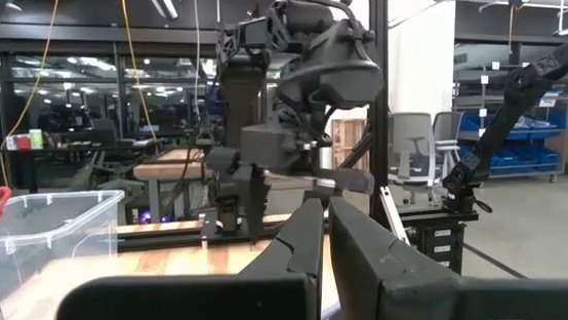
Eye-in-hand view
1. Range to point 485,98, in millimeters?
The camera is 4857 millimeters from point 485,98.
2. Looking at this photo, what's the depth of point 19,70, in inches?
174.2 inches.
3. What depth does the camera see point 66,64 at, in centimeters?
451.2 centimeters or so.
